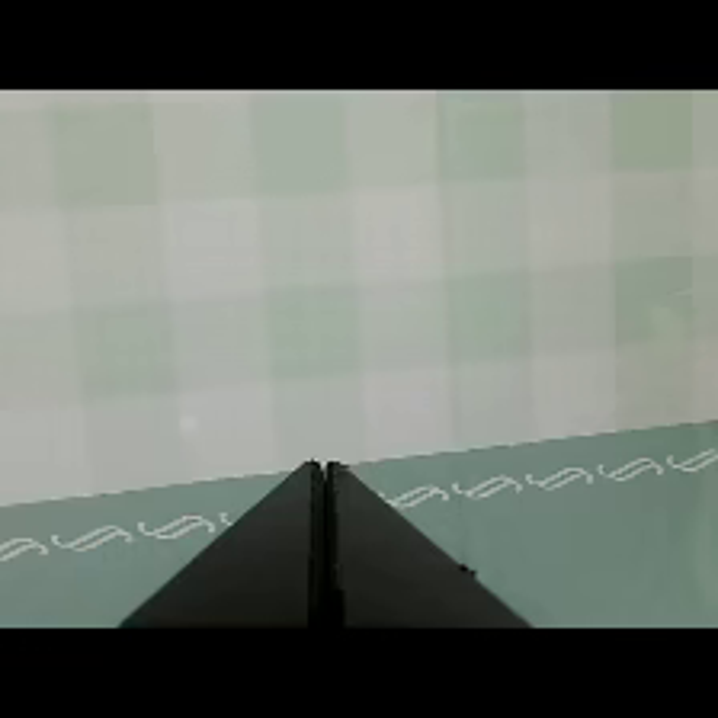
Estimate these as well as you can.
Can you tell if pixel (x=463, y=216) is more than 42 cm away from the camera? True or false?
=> False
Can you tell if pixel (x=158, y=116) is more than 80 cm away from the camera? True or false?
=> False
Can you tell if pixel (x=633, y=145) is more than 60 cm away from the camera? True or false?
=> False
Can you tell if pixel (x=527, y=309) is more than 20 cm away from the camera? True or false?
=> True
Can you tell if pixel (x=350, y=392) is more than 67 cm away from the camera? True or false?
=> False
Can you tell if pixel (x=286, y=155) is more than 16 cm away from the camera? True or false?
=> True
